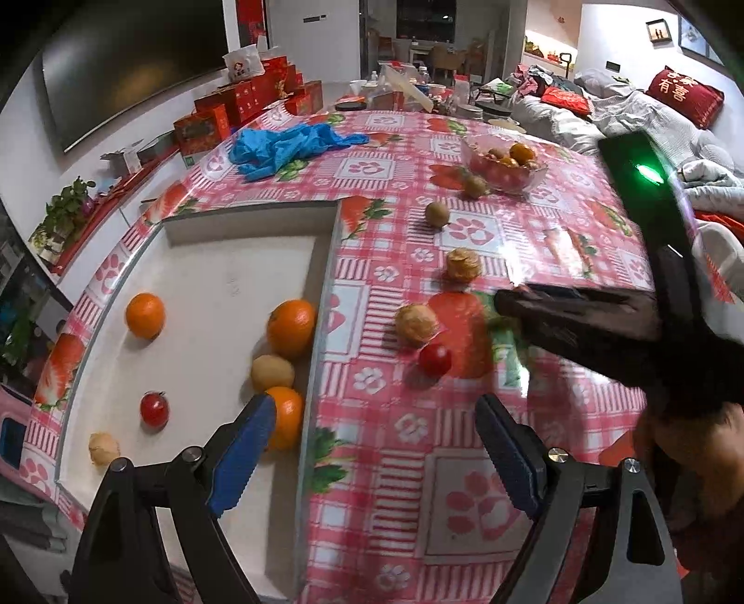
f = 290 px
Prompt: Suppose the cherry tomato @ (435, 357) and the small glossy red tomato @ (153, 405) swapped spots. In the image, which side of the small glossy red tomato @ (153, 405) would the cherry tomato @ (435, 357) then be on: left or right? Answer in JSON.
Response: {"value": "left"}

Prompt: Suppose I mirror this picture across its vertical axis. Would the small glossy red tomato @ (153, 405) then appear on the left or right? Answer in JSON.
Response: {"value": "right"}

